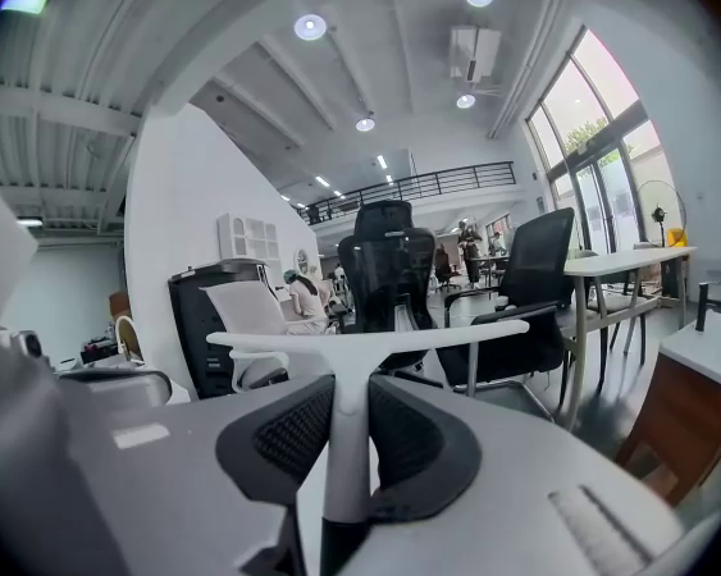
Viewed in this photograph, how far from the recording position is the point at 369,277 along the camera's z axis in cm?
92.6

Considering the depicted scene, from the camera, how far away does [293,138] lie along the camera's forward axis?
15.136ft

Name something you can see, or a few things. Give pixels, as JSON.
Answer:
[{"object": "handle", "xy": [346, 430]}]

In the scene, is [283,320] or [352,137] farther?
[352,137]

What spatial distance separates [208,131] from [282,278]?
8.586ft

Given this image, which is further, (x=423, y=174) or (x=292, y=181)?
(x=292, y=181)

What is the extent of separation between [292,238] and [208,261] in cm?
202.9

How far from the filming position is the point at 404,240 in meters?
0.88

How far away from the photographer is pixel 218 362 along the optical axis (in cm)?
98.0

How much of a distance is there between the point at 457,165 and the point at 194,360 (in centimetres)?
635.8

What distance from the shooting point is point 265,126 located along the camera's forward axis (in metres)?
4.02

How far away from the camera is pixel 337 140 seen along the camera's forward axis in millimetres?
4894

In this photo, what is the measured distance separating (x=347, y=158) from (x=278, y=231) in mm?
3672

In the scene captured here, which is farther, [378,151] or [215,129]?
[378,151]

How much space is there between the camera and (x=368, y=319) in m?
0.99

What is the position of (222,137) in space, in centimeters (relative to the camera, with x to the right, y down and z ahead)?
(-212.8, -233.0, 209.0)

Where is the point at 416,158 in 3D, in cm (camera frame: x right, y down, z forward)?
(160.9, -362.3, 467.2)

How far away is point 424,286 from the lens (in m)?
0.98
